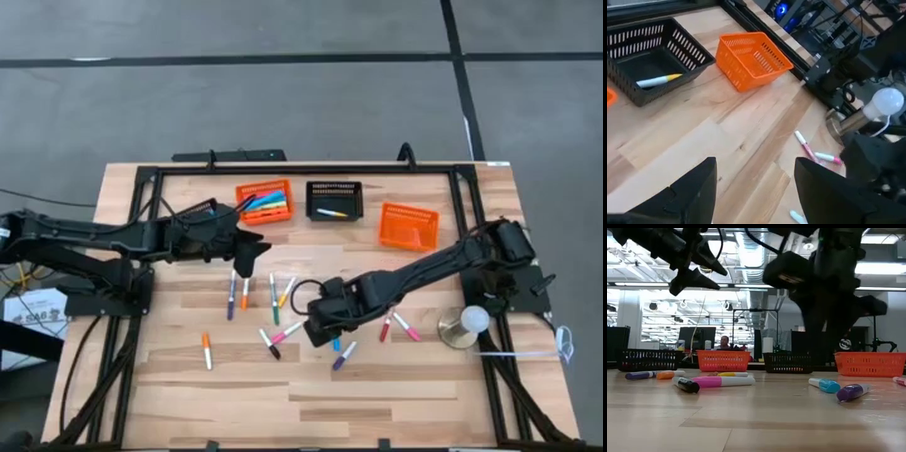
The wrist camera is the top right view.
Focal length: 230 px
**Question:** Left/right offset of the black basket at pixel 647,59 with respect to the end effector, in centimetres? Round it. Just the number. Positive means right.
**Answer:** -16

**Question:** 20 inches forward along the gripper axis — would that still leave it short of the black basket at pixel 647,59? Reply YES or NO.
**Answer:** NO

